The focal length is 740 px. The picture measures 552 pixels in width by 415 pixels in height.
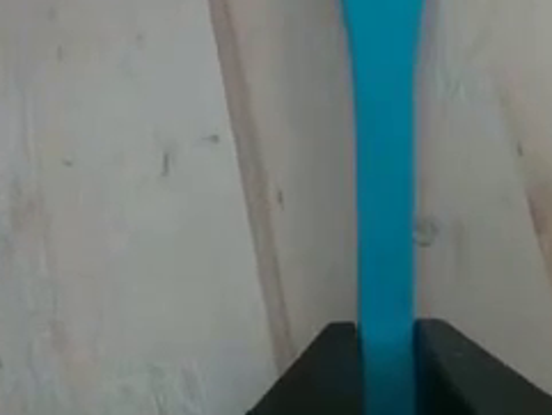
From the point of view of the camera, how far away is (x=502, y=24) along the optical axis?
0.402 feet

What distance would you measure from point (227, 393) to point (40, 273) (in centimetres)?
3.5

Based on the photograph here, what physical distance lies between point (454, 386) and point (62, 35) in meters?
0.088

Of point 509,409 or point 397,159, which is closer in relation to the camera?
point 509,409

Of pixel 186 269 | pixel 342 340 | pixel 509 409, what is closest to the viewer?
pixel 509 409

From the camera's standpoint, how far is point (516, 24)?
122 mm

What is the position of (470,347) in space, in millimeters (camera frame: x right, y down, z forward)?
(25, 18, 95)

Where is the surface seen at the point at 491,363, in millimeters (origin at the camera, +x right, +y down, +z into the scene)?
(26, 19, 89)

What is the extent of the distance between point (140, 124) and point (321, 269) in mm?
38

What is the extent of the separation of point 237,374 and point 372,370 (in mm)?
21

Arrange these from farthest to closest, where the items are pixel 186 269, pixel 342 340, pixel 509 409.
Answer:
pixel 186 269
pixel 342 340
pixel 509 409

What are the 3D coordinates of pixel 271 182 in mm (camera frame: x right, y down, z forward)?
(-1, -4, 120)

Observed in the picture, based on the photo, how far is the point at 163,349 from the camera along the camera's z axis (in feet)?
0.376

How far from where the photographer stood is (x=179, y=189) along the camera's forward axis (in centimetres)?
12.1

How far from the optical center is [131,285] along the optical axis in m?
0.118

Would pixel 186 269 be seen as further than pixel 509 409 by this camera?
Yes

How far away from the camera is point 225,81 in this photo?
0.124 m

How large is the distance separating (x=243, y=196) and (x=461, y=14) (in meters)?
0.048

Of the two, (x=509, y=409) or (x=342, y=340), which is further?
(x=342, y=340)

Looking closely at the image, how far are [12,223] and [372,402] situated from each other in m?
0.064

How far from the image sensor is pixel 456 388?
0.263 feet

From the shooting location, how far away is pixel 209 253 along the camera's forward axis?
0.386 ft

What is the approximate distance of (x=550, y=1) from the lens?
0.123 metres
